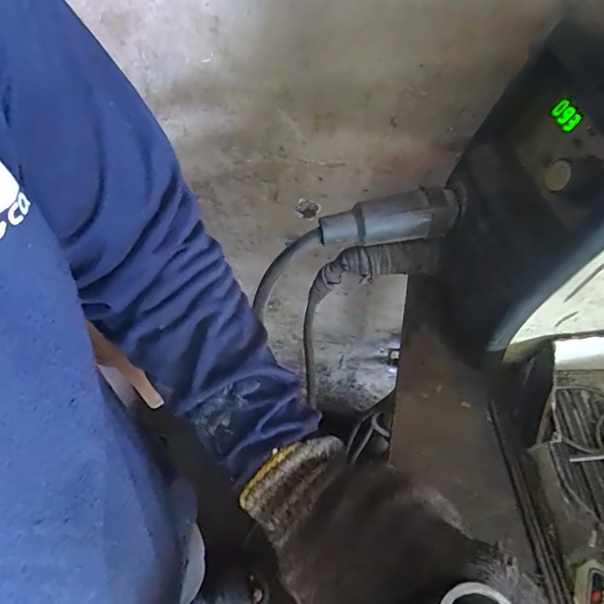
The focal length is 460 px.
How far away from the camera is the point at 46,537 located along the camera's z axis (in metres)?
0.202

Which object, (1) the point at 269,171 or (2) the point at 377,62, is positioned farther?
(1) the point at 269,171

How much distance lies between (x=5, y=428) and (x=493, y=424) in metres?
0.330

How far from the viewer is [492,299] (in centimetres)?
36.1

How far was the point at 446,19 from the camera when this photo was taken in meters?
0.434

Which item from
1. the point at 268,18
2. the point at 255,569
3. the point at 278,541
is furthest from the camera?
the point at 255,569

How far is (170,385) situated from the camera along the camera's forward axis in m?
0.305

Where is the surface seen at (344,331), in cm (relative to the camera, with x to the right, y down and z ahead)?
(8.3, 5.8, 89.7)

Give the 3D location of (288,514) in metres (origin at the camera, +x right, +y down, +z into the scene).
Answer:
(-0.008, 0.122, 0.267)

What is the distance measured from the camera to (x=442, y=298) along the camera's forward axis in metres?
0.405

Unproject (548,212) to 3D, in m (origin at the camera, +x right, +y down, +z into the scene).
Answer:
(0.152, -0.055, 0.286)

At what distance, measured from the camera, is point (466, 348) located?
394 millimetres

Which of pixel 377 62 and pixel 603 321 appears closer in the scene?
pixel 603 321

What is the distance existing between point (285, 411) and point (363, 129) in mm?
387

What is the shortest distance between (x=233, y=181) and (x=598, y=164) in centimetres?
47.8

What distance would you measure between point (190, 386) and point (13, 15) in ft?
0.676

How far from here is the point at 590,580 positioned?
0.953 ft

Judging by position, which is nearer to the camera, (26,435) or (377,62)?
(26,435)

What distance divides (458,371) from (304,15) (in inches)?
14.88

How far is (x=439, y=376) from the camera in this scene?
39.1cm

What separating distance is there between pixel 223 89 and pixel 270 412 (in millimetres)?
416

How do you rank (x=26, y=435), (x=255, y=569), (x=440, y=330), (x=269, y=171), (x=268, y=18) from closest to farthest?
(x=26, y=435) → (x=440, y=330) → (x=268, y=18) → (x=269, y=171) → (x=255, y=569)

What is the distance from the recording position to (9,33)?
175 mm
